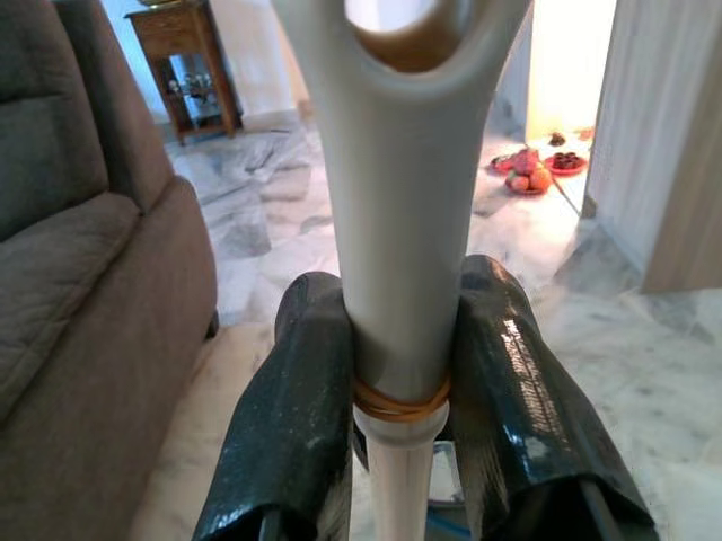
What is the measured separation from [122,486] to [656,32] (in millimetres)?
1375

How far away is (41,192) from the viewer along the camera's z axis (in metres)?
0.82

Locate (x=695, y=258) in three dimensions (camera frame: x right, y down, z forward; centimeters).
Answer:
(78.9, -2.3, 110.9)

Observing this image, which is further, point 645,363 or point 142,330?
point 645,363

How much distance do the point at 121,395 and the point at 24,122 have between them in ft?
1.65

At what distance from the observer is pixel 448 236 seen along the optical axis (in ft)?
0.23

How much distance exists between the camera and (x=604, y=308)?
1.17m

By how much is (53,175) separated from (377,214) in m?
0.95

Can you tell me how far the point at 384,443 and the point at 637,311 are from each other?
4.089 ft

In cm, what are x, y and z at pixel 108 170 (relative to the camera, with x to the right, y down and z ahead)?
(-50.1, -18.9, 88.8)

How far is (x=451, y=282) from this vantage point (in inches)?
3.00

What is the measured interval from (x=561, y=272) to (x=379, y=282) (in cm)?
135.3

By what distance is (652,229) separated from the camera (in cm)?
110.1

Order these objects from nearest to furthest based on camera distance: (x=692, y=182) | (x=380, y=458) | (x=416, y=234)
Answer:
(x=416, y=234) → (x=380, y=458) → (x=692, y=182)

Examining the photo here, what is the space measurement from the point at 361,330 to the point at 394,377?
0.037 ft

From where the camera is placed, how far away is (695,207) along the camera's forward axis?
1.02m

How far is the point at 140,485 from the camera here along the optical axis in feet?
2.66

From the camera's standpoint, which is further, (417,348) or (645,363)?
(645,363)

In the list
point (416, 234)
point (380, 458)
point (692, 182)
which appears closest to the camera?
point (416, 234)

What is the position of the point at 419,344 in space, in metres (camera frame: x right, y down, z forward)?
(0.009, 0.013, 0.079)

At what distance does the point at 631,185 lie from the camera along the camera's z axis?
118.4 centimetres

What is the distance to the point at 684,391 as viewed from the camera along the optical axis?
0.94 m

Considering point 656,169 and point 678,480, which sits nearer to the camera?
point 678,480
